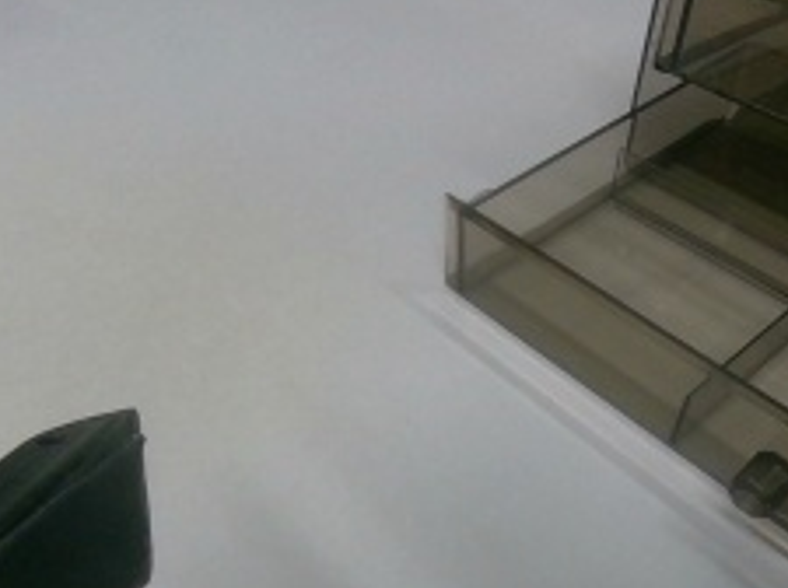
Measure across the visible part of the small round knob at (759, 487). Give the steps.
Physical span ≈ 1.3 cm
Edges: (739, 508), (786, 461)
Span in the image = √((786 − 739)² + (508 − 461)²) = 66 px
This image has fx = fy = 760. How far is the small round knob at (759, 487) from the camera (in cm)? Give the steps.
Depth = focal length × physical span ÷ span in the image = 760 × 1.3 ÷ 66 = 15.0 cm
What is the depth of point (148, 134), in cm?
27.4
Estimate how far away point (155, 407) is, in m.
0.188
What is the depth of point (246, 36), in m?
0.327
